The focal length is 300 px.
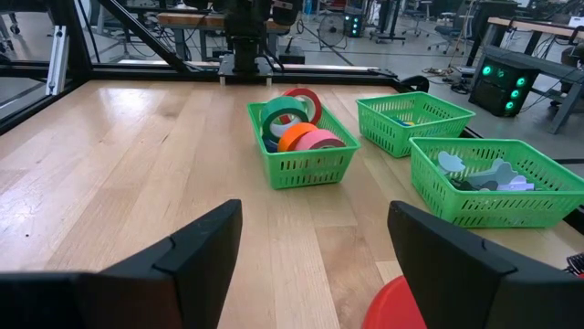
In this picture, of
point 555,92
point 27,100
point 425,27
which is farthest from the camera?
point 425,27

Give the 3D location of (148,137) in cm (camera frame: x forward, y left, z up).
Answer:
(44.4, 21.6, 4.2)

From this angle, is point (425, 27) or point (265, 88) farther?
point (425, 27)

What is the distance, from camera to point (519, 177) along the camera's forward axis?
0.34 m

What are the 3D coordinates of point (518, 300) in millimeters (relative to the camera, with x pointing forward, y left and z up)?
(53, -41, -24)

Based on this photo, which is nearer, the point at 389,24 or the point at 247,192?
the point at 247,192

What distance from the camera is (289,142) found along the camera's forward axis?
0.35 metres

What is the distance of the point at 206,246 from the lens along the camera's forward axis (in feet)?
0.24

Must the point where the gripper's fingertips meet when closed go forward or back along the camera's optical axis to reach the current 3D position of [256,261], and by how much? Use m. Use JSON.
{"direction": "forward", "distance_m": 0.153}

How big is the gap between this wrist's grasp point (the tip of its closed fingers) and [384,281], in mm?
179

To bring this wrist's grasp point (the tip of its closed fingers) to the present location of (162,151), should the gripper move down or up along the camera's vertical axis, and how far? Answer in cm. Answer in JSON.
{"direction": "up", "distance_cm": 3.8}

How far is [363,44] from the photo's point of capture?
385.1 cm

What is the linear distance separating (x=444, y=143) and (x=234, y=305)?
1.025 ft

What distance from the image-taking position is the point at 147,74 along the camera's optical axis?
67.1cm

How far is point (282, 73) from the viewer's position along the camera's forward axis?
713mm

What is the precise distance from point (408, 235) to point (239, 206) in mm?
55

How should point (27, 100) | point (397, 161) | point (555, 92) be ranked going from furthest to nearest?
point (555, 92), point (27, 100), point (397, 161)

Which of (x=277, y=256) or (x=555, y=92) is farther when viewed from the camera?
(x=555, y=92)

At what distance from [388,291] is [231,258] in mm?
181

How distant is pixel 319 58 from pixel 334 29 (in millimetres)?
1097

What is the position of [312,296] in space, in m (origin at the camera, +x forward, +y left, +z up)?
(0.236, -0.017, -0.105)

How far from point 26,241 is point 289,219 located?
0.795ft

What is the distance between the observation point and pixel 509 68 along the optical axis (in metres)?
2.48

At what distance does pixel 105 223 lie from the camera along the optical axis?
0.950 feet

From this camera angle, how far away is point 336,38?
382.6 cm

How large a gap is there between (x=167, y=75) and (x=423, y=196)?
1.976ft

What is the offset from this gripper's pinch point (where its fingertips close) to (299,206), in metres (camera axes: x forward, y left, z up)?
(0.222, 0.002, -0.027)
